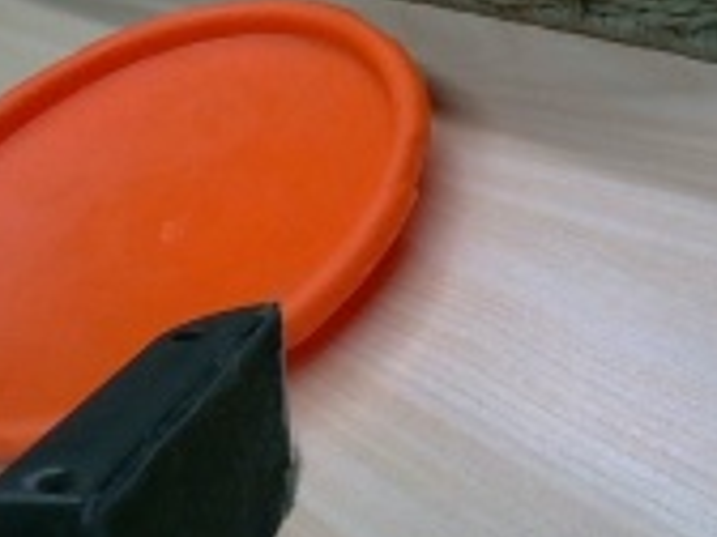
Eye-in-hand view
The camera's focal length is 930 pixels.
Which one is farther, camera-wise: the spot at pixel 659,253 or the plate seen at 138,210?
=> The plate seen at 138,210.
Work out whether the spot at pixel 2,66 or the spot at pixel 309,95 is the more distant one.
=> The spot at pixel 2,66.
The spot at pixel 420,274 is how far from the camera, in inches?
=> 8.2 inches.
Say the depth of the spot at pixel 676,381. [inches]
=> 6.3 inches.
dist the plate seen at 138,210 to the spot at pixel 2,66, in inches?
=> 6.4 inches.
